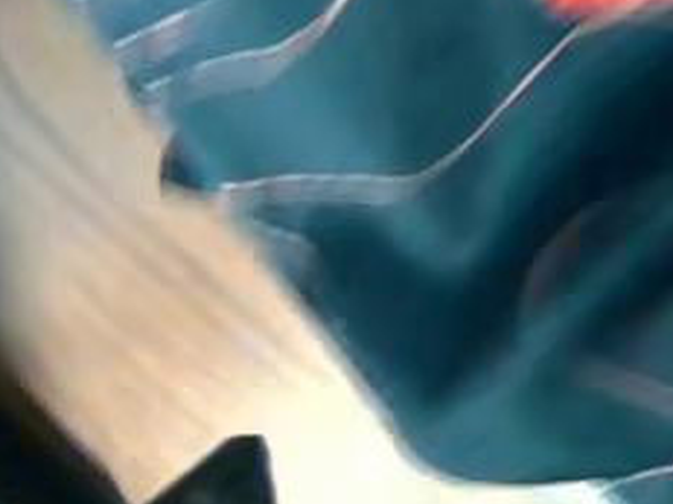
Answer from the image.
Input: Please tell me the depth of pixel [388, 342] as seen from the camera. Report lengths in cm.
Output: ~12.4 cm
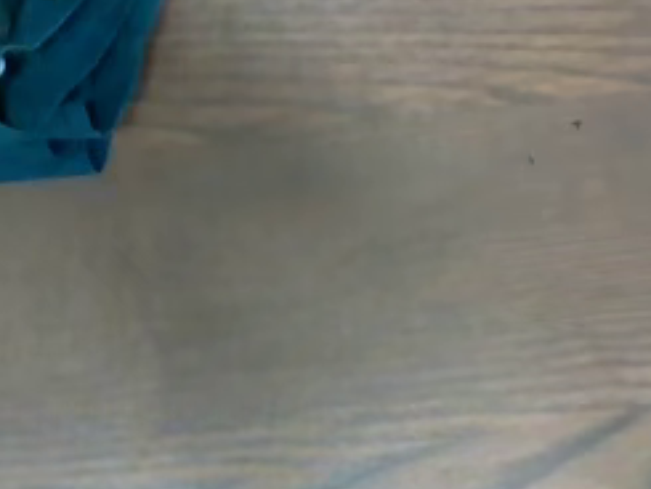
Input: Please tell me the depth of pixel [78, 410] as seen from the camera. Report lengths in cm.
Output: ~42.7 cm
